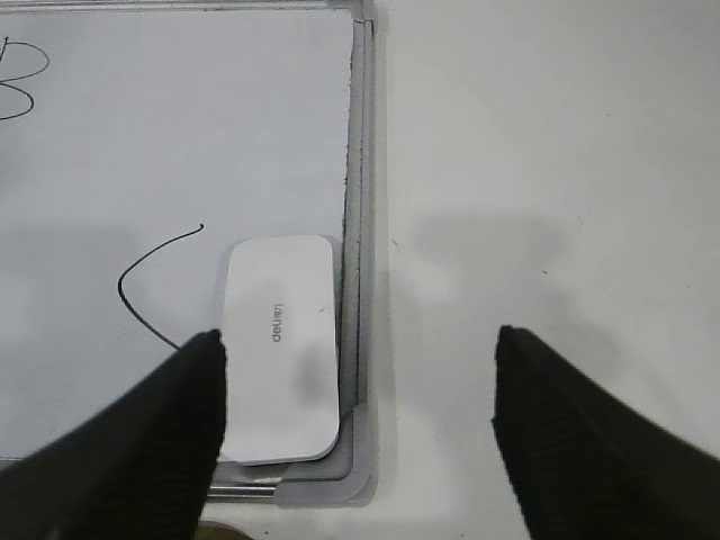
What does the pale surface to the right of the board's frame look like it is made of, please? Something smooth and hard, though the exact material is unclear.
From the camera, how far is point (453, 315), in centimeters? 32.4 cm
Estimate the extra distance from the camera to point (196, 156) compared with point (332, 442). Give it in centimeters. 14.4 cm
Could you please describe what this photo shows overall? A whiteboard with a grey frame lies on a pale, smooth surface, and a white rounded block rests in its lower right corner. There are thin dark marker lines on the board. Two dark, blurry gripper fingers reach in from the bottom of the view.
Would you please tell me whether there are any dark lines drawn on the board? Yes, there are.
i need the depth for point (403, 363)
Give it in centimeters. 30.8 cm
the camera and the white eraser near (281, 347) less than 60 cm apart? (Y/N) Y
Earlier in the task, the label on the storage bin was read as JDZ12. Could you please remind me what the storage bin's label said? It said JDZ12.
